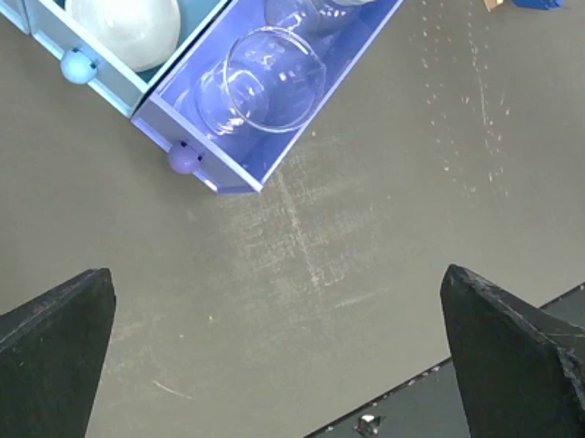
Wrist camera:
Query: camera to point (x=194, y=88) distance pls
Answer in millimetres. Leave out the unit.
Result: 358
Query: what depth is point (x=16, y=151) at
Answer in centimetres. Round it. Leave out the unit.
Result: 32
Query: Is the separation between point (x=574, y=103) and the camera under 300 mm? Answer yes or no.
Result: No.
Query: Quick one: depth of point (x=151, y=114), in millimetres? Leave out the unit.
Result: 306
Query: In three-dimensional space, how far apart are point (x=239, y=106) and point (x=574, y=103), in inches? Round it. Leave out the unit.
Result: 12
